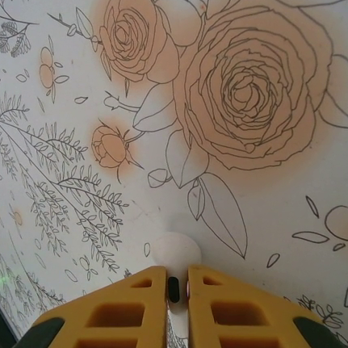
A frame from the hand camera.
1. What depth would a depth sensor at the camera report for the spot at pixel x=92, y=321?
6.7 centimeters.
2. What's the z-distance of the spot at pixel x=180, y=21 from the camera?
8.3 centimeters.
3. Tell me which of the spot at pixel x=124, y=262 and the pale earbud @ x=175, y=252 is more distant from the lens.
The spot at pixel x=124, y=262.
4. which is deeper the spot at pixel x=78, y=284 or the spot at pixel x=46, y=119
The spot at pixel x=78, y=284.
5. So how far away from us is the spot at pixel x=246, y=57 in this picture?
7.4 centimeters.
